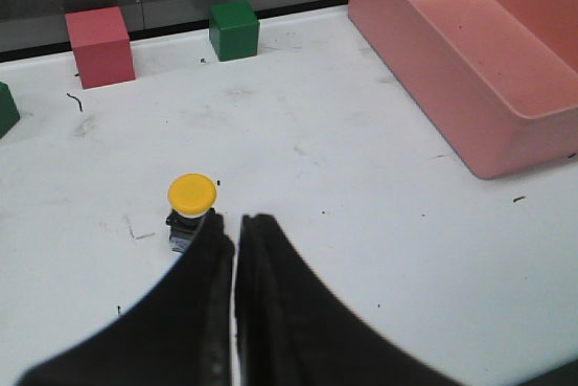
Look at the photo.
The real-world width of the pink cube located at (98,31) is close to 6 cm.
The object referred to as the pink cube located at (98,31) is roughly 8 cm long.
